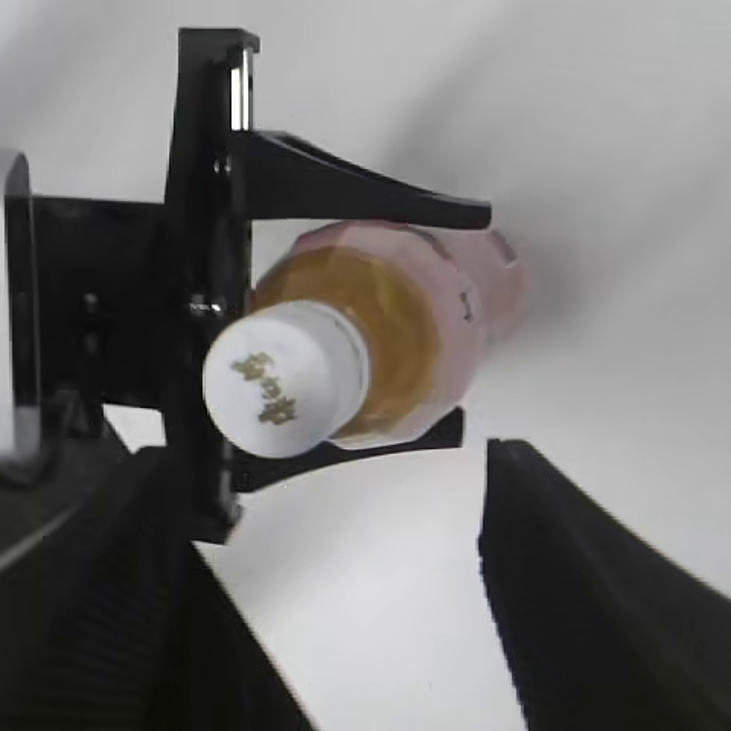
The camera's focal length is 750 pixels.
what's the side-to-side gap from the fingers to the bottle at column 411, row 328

1.9 centimetres right

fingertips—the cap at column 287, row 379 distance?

About 2.6 centimetres

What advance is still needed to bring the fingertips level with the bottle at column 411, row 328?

About 5.4 centimetres

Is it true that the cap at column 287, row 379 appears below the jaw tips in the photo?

No

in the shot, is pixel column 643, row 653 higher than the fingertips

No

